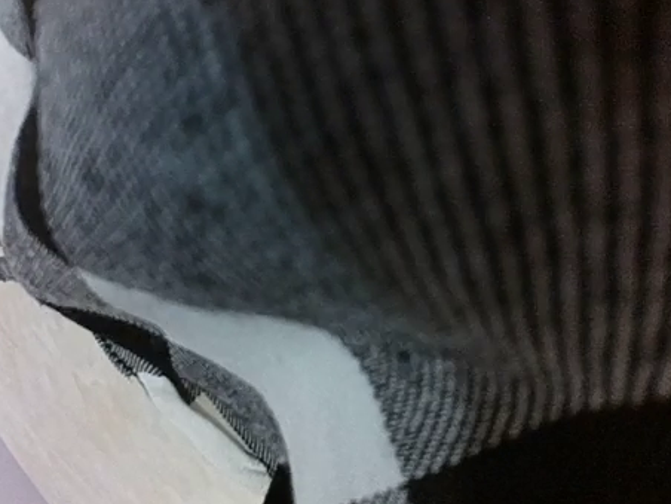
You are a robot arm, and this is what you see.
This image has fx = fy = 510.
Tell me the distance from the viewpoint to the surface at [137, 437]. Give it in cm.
Roughly 15.2 cm
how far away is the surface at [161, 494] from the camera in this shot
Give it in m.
Roughly 0.164 m
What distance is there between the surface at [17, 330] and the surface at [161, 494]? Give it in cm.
Roughly 9.3 cm
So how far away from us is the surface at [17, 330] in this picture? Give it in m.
Roughly 0.185 m
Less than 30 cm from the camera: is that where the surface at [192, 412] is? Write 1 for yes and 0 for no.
1
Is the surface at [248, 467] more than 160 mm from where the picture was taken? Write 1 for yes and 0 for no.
0
